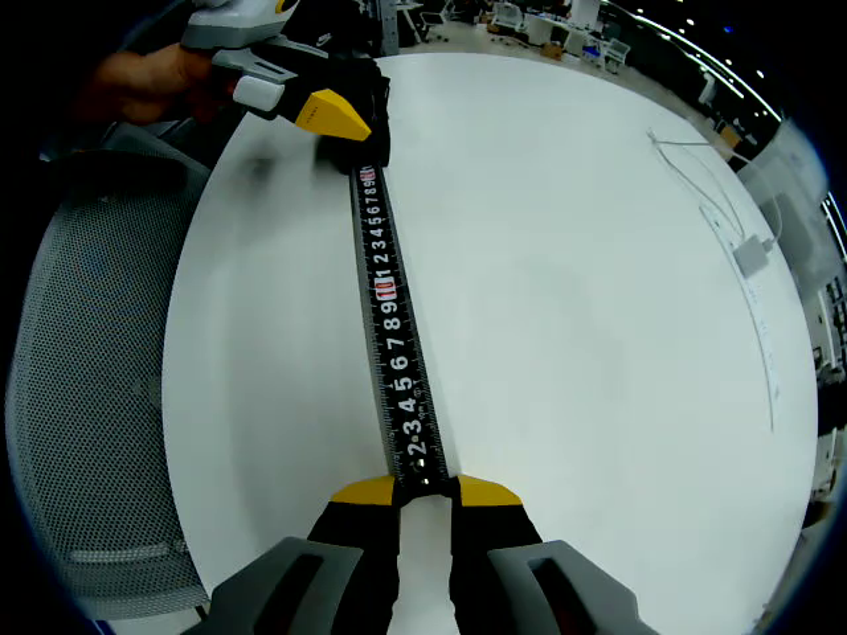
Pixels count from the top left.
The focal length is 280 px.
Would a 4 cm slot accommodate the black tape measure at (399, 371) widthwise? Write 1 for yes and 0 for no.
1
